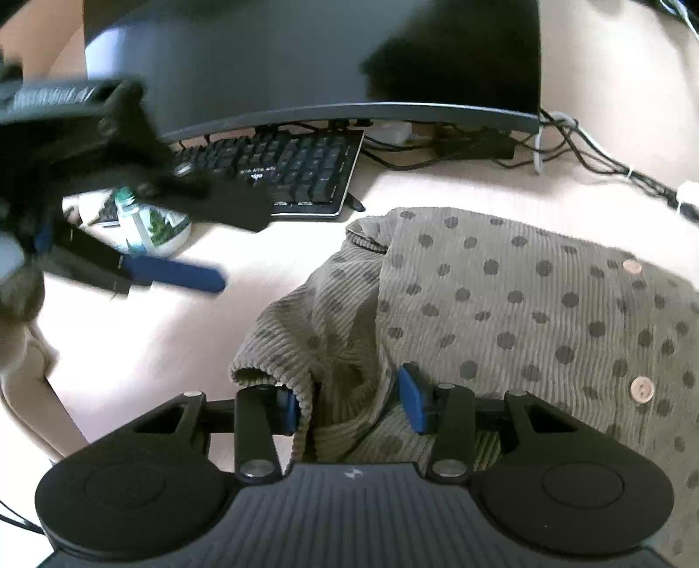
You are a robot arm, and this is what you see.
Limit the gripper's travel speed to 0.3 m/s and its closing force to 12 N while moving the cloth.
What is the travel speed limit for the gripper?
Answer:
The gripper's travel speed limit is 0.3 m/s.
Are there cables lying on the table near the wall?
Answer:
Yes, there are.
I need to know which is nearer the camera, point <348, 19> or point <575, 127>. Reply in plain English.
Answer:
Of the two, point <348, 19> and point <575, 127>, the one nearest the camera is point <348, 19>.
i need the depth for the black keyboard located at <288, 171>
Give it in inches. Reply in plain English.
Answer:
The z-distance from the camera to the black keyboard located at <288, 171> is 10.7 in.
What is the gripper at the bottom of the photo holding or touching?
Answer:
A grey-green polka-dot fabric item
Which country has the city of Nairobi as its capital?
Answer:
Kenya
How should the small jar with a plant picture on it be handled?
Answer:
Grip it gently and keep it upright.
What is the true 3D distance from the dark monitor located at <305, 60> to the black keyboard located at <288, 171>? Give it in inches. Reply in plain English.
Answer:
A straight line from the dark monitor located at <305, 60> to the black keyboard located at <288, 171> would be 4.4 in long.
